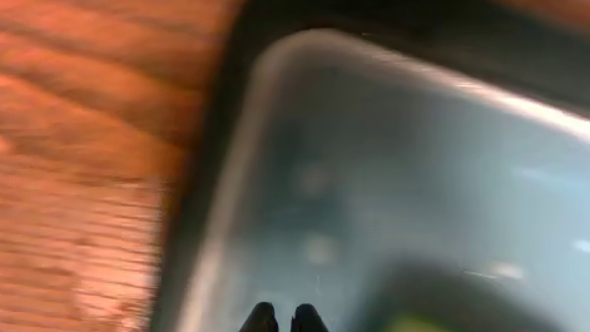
In camera coordinates, the spot at pixel <436, 70> has a depth of 12.3 cm.
The z-distance from the camera to the spot at pixel <221, 41> is 11.7 cm.
Between the spot at pixel <550, 13> and the spot at pixel <95, 54>, the distance is 13.5 cm.
Going straight from the spot at pixel <436, 70> to the spot at pixel <162, 142> covers 8.3 cm.
